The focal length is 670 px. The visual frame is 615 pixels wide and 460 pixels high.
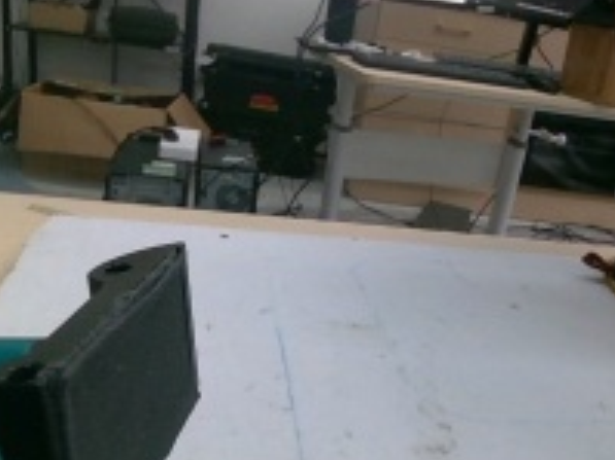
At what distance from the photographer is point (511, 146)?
6.942 feet

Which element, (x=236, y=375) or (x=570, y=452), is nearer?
(x=570, y=452)

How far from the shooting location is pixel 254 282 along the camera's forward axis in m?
0.393

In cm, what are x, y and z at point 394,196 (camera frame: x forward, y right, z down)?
(292.9, 38.3, -14.8)

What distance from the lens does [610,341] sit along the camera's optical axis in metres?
0.367

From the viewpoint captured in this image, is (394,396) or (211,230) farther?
(211,230)

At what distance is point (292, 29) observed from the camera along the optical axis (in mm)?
3218

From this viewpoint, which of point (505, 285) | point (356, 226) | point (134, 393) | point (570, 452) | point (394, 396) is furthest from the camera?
point (356, 226)

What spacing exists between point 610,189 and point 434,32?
1.094 m

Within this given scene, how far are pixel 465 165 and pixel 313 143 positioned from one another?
94.4cm

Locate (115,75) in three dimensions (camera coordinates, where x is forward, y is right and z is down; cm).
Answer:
(319.1, -86.2, -70.2)

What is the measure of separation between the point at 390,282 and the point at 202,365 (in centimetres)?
15.0

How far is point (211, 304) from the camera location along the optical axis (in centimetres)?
36.3

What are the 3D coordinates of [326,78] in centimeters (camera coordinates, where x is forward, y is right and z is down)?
(285.8, 8.4, -63.6)

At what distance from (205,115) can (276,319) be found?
2.671m

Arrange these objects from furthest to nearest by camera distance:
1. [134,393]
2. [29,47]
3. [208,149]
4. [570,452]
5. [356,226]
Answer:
[29,47] → [208,149] → [356,226] → [570,452] → [134,393]

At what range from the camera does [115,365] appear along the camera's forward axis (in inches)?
2.93

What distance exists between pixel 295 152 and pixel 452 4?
1.254 metres

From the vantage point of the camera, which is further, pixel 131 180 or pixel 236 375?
pixel 131 180

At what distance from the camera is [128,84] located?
3.219 meters

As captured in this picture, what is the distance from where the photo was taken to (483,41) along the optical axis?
8.671 ft

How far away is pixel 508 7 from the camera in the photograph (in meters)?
1.904

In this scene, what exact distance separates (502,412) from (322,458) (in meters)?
0.090
